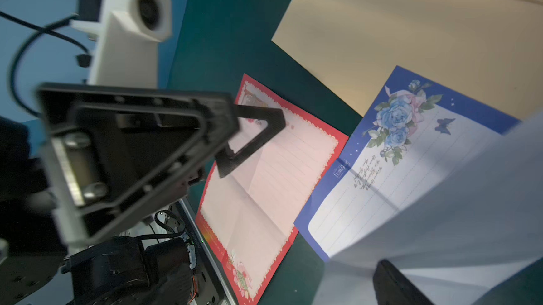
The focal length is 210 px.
For alignment with the letter paper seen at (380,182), the direction of travel is right.
The forward offset of the letter paper from the gripper's fingertips along the approach axis is three inches.
Relative to the gripper, the red-bordered sheet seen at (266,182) is on the left.
The axial distance from the jaws to the red-bordered sheet is six inches.
